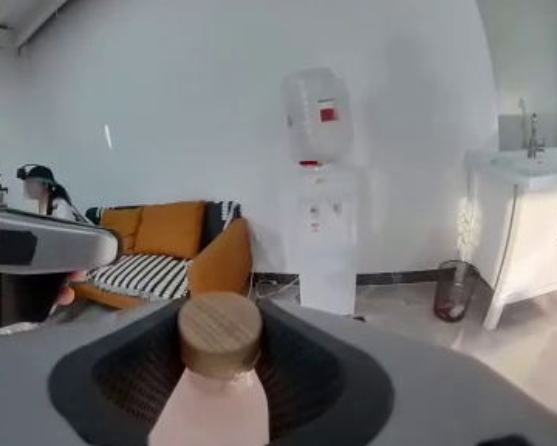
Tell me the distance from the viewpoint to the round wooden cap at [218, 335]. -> around 87mm
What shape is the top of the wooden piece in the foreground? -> Its top is round.
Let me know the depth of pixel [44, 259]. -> around 82mm
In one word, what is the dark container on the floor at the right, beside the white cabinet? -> Bin
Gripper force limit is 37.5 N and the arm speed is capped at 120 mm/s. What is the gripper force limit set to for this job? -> 37.5 N
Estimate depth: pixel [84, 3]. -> around 1066mm
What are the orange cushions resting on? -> A striped sofa
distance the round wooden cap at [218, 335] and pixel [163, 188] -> around 1755mm
